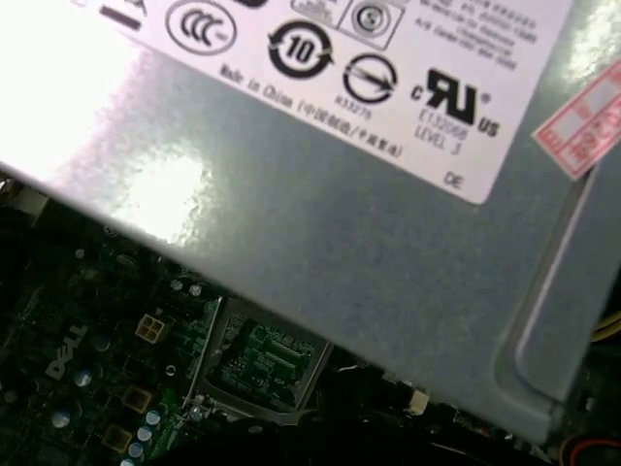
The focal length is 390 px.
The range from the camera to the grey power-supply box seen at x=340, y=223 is 40 mm.
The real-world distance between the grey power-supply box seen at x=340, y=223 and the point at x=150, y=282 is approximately 159 mm.
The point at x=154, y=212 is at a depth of 40 mm.
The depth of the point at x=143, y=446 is 163 mm.
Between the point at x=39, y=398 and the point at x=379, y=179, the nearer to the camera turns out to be the point at x=379, y=179.
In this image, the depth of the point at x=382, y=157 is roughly 41 mm.
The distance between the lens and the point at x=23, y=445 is 167 mm.
